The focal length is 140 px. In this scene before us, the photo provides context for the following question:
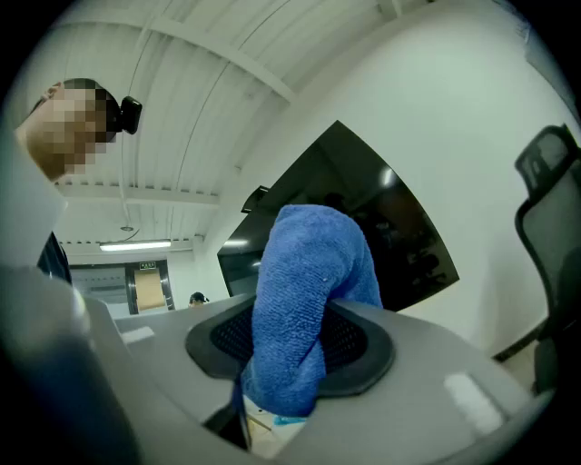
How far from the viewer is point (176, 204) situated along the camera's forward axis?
1580mm

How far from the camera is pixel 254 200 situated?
0.884m

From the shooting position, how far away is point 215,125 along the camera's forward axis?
119.0 cm

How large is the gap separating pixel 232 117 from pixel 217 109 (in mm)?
195

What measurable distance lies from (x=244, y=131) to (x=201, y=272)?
280.0cm

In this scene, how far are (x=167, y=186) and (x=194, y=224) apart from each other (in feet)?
3.709

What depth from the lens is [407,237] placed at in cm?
34.3

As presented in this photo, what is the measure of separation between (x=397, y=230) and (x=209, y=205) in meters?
2.277

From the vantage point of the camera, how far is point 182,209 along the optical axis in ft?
6.450

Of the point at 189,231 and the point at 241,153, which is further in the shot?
the point at 189,231

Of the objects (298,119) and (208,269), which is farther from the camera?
(208,269)

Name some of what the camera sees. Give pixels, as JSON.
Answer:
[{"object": "blue cloth", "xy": [305, 308]}, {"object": "TV screen", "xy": [363, 227]}]

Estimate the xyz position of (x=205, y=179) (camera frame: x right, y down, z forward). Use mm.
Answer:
(-1242, -711, 1732)

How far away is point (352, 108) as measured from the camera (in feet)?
2.616

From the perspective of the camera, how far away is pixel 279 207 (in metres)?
0.659

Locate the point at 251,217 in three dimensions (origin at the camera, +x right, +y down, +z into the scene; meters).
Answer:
(-0.238, -0.067, 0.796)

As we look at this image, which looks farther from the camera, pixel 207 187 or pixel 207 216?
pixel 207 216

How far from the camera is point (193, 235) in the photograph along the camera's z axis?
275.0cm
